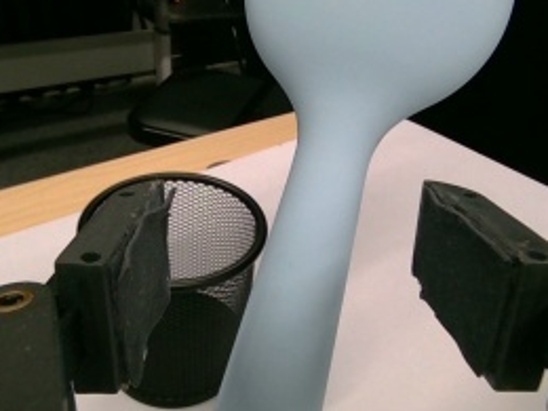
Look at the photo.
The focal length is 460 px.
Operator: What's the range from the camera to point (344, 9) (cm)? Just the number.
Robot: 11.3
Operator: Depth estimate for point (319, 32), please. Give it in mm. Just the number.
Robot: 116
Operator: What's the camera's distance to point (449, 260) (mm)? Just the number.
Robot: 92
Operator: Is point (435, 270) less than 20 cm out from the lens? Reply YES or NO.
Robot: YES
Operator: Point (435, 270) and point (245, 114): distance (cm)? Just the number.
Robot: 83.5
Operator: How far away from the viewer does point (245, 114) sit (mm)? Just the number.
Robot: 906
